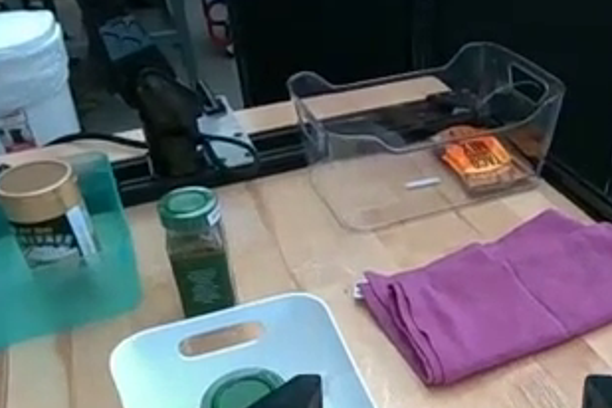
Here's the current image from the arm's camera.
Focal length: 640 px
Query: how long the tan-lidded jar located at <36, 187> in real life
A rough figure will do. Write numbers in words.
Result: Three inches
Query: What's the tan-lidded jar located at <36, 187>'s width? A rough figure will do. Write numbers in words.
Result: Two inches
Query: What's the depth of the tan-lidded jar located at <36, 187> in this frame? A rough figure will do. Write numbers in words.
Result: Nineteen inches
